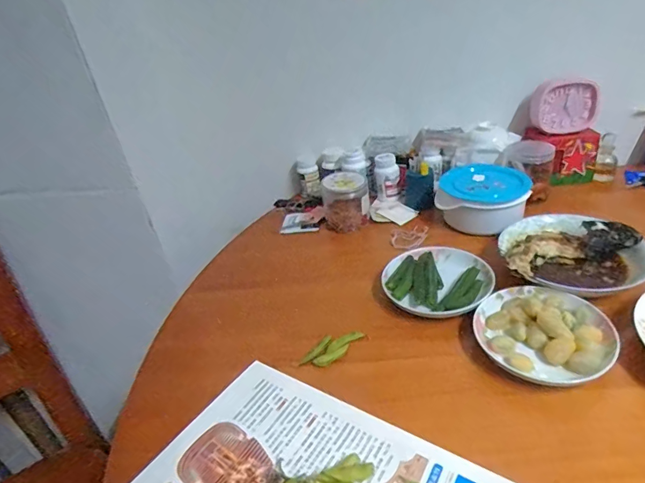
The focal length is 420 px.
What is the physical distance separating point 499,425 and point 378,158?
57.9cm

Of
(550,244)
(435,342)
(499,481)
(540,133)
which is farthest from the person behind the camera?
(540,133)

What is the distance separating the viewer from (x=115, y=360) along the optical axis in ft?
3.541

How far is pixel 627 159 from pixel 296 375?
911 mm

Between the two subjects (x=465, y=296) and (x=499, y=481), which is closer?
(x=499, y=481)

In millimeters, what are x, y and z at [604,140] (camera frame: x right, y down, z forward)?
(581, -209, 814)

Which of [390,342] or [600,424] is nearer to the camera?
[600,424]

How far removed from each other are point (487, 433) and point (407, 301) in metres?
0.207

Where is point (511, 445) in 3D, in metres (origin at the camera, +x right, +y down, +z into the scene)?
(0.181, 0.196, 0.387)

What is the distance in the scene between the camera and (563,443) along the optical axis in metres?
0.377

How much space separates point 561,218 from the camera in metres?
0.653

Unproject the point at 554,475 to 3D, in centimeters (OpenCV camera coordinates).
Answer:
(20.6, 20.8, 35.5)

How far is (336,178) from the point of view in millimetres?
808

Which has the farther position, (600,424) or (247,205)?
(247,205)

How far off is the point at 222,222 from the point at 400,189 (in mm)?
426

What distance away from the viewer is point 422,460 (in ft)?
1.261

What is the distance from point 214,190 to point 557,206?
735 millimetres

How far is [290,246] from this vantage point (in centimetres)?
79.2

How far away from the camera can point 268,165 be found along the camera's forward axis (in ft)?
3.211

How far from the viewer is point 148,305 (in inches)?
42.24

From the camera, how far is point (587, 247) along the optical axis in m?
0.582

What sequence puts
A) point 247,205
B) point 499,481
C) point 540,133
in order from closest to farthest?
point 499,481 < point 540,133 < point 247,205

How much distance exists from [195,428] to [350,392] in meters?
0.170
